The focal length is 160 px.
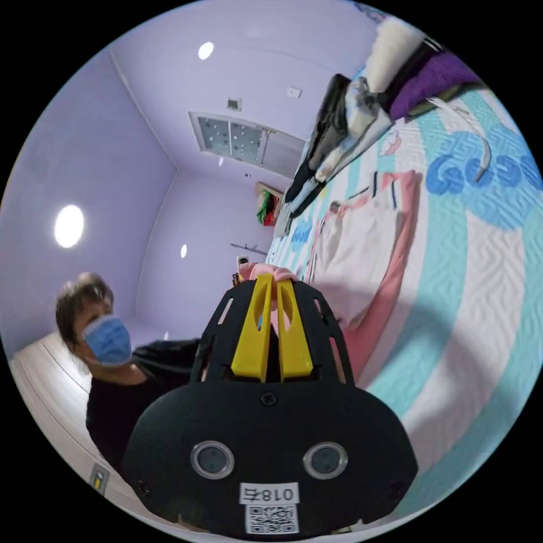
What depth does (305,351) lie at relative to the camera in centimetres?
6.7

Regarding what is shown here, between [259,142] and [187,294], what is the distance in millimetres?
2196

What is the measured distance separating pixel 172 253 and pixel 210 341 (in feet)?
8.525

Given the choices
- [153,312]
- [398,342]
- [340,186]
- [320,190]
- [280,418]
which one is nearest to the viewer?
[280,418]

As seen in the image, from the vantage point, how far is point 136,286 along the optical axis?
6.557 feet

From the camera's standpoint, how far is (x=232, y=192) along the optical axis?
87.17 inches

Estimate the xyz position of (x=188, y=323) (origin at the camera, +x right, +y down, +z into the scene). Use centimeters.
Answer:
(-135.0, 70.5, 225.7)

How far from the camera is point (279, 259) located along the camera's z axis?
2.497ft

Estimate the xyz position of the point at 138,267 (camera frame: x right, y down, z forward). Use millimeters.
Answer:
(-2088, -171, 1944)

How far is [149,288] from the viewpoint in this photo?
2.106m

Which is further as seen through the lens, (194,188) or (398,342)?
(194,188)

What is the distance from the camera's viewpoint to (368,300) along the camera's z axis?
18.4 centimetres

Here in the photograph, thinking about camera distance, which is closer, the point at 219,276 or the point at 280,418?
the point at 280,418

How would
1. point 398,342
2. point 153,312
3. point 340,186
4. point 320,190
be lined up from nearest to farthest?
point 398,342, point 340,186, point 320,190, point 153,312

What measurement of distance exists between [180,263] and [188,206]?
890 mm

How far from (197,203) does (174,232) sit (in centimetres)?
56.2

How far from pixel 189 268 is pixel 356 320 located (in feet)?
8.032

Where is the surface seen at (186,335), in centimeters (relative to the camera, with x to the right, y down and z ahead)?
(-140.7, 92.1, 226.1)

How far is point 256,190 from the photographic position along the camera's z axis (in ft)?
6.962

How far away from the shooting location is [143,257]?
2.018 metres

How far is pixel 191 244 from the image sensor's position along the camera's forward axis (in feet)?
7.179

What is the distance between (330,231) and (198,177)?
2.674m

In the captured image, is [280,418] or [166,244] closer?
[280,418]
